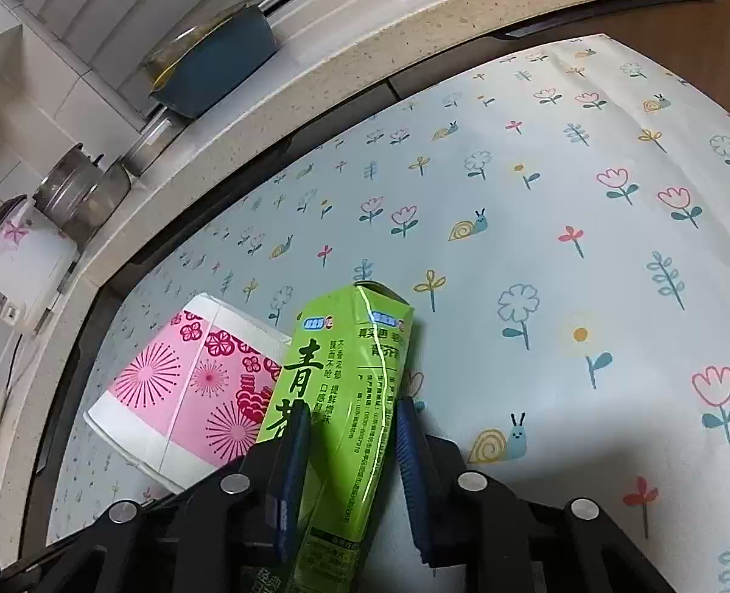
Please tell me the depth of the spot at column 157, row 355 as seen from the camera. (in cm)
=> 15.0
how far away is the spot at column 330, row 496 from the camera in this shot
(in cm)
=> 10.3
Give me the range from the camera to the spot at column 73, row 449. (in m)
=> 0.324
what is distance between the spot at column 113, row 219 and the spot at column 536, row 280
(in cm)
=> 66.8
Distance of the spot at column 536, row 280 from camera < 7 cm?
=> No
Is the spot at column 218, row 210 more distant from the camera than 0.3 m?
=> Yes
